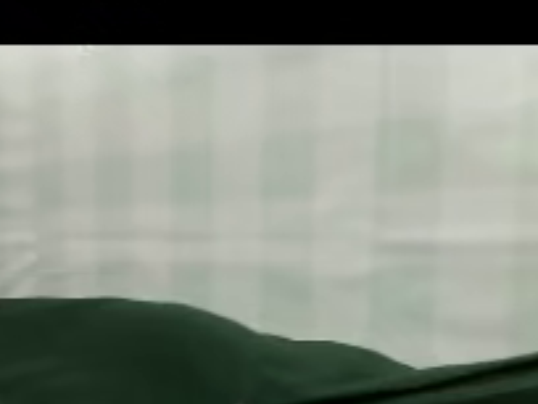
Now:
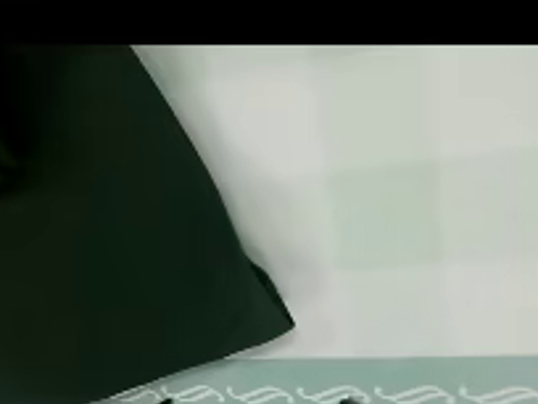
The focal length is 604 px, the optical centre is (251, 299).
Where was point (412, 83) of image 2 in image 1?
out of view
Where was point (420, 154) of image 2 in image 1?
out of view
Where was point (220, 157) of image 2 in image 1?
out of view
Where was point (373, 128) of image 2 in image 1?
out of view
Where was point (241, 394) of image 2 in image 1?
out of view
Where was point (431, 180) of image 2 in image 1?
out of view
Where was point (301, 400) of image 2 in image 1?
out of view
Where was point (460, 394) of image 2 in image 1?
out of view
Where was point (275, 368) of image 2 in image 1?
out of view
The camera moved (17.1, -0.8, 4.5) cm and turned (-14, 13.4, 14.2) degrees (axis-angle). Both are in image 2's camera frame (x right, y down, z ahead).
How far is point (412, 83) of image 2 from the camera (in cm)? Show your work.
Match in image 1: out of view, so can't triangulate
Estimated depth: about 22.0 cm
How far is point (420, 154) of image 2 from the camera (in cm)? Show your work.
Match in image 1: out of view, so can't triangulate
Estimated depth: about 22.9 cm
